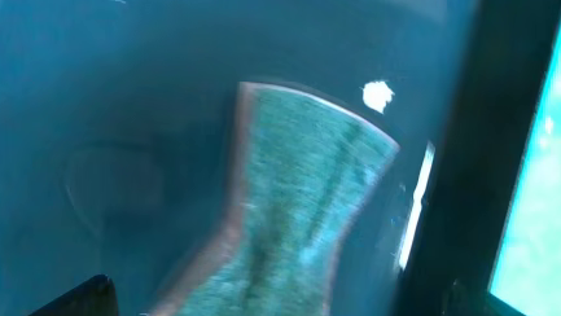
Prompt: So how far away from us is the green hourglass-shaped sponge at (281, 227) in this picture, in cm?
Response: 14 centimeters.

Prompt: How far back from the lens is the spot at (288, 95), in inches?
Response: 5 inches.

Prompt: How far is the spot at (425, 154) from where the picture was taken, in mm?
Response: 155 millimeters.

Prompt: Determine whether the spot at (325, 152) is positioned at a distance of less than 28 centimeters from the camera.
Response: Yep.

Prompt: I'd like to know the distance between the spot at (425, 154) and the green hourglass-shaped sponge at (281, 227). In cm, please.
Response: 6 centimeters.

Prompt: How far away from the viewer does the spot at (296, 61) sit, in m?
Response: 0.15 meters.

